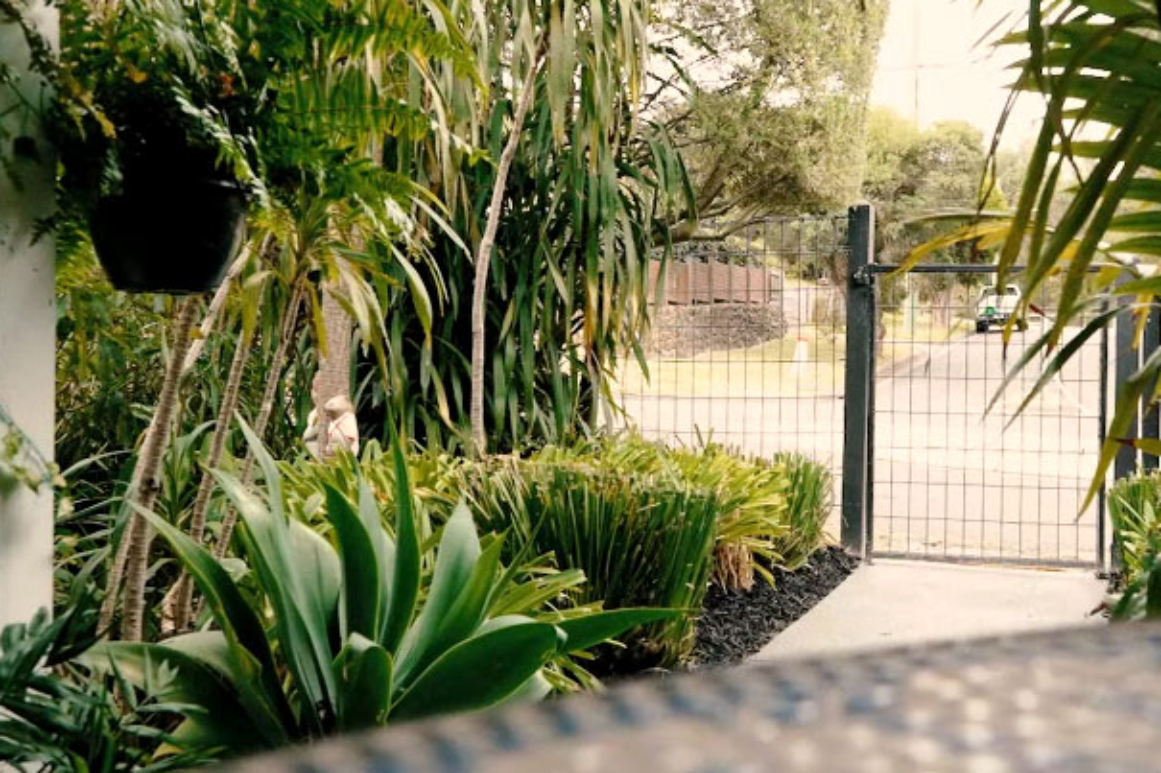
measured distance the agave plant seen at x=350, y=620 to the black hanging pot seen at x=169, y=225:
0.62 metres
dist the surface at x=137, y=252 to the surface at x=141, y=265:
0.02 metres
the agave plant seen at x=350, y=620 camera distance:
2.29 metres
